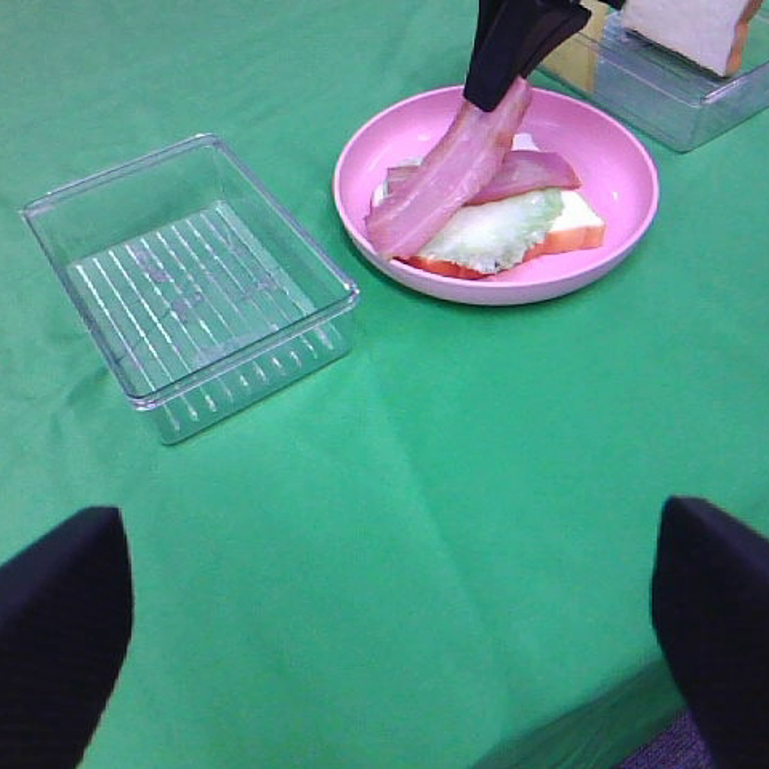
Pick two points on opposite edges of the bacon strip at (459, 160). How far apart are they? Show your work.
Real span ~ 13.0 cm
Edge pixels: (380, 254), (526, 83)
Apparent span = sqrt((526 - 380)**2 + (254 - 83)**2) = 225 px
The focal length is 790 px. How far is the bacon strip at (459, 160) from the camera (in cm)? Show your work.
Depth = focal length * real span / apparent span = 790 * 13.0 / 225 = 45.6 cm
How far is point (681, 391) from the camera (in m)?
0.440
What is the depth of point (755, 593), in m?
0.092
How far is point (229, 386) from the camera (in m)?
0.428
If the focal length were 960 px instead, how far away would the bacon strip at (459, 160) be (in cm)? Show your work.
Depth = focal length * real span / apparent span = 960 * 13.0 / 225 = 55.5 cm
